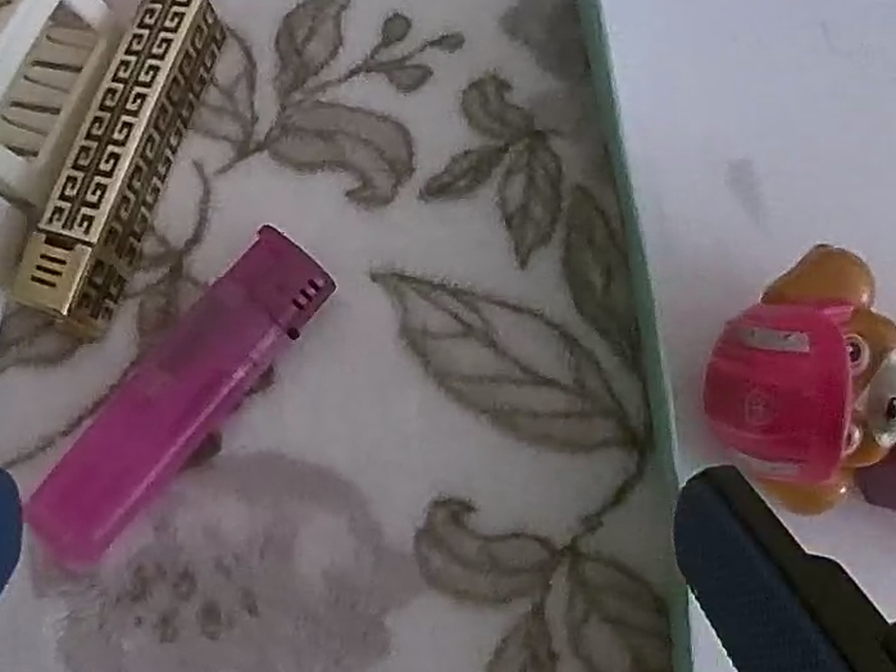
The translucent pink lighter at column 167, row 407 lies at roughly 15 cm from the camera.
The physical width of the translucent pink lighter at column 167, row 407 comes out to 2 cm.
